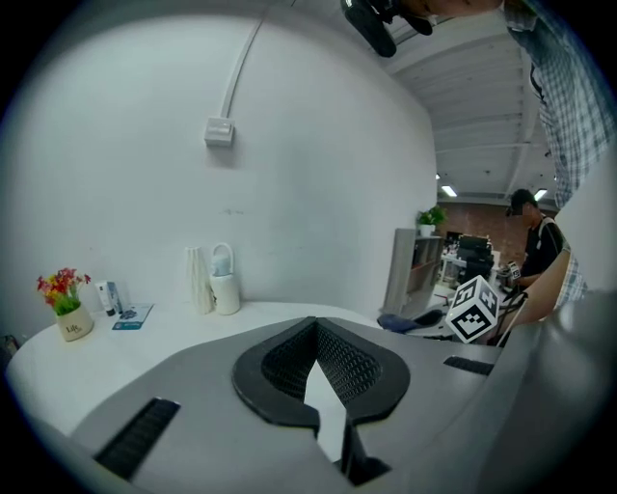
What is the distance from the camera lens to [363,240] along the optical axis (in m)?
0.781

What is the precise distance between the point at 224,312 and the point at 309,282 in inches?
14.71

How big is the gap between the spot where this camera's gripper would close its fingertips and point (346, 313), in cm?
40.4

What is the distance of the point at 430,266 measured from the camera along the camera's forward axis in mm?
1187

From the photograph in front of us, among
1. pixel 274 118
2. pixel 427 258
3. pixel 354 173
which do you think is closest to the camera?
pixel 274 118

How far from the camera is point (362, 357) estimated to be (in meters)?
0.062

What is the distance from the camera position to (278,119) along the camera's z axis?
44.7 centimetres

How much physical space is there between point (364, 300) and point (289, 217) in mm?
721

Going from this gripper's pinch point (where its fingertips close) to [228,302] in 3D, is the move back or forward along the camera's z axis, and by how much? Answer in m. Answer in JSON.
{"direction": "forward", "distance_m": 0.285}

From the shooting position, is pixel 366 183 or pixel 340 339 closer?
pixel 340 339

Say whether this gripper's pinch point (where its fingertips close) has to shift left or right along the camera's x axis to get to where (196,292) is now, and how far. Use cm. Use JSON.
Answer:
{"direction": "left", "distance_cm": 35.0}

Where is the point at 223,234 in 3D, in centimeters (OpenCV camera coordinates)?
(-30.4, -4.0, 44.7)

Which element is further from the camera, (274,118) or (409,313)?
(409,313)

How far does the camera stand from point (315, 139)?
1.762ft

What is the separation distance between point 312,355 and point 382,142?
1061 millimetres

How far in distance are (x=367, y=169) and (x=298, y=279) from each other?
673mm

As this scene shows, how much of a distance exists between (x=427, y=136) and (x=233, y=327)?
2.149 m

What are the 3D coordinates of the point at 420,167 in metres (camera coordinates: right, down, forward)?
(0.967, -0.714, 1.035)

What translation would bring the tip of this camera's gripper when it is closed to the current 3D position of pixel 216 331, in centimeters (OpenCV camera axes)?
(-27.2, 17.8, 21.3)

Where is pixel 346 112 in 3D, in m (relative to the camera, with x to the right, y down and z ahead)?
(0.172, -0.690, 0.579)

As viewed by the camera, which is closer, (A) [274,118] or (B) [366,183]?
(A) [274,118]

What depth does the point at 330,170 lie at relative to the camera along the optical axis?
597mm

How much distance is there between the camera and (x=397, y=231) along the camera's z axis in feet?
3.013

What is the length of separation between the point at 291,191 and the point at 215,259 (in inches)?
14.05

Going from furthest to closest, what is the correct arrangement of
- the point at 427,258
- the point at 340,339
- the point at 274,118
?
the point at 427,258, the point at 274,118, the point at 340,339

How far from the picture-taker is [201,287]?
0.360 m

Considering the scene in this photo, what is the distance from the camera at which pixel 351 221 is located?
0.708 m
